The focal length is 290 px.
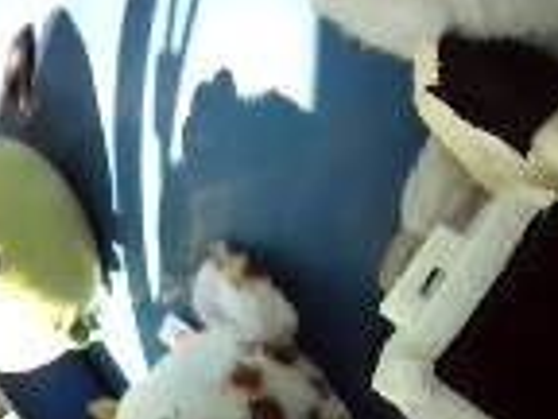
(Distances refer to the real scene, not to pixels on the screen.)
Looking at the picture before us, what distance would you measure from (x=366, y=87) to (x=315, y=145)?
0.021 m

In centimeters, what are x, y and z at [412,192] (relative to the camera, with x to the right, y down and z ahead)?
(3.1, -0.5, 6.5)

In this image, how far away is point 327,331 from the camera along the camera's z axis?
0.098 meters

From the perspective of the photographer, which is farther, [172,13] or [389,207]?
[172,13]

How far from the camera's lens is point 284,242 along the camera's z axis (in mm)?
98

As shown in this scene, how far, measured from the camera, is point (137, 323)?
0.173m

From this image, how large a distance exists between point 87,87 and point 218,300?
133mm

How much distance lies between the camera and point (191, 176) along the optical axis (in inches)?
4.45

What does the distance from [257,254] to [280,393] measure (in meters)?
0.050

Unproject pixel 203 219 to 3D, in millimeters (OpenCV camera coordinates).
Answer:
(-30, 3, 116)

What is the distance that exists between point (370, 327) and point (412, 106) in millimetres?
69

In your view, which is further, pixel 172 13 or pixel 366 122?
pixel 172 13

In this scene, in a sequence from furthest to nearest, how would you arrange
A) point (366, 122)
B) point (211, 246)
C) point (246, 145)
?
1. point (211, 246)
2. point (246, 145)
3. point (366, 122)

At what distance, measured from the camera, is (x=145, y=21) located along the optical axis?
108 mm

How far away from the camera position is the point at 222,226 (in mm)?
111

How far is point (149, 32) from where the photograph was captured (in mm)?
108

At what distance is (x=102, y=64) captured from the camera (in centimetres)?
12.8

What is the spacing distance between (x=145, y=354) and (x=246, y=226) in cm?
14.8

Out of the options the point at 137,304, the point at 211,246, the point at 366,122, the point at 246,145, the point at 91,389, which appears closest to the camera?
the point at 366,122

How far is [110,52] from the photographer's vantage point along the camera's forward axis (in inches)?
4.87

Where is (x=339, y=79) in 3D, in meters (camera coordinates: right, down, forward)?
(0.015, -0.036, 0.076)

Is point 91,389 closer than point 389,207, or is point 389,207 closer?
point 389,207

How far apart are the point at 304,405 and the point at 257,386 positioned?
0.015 m
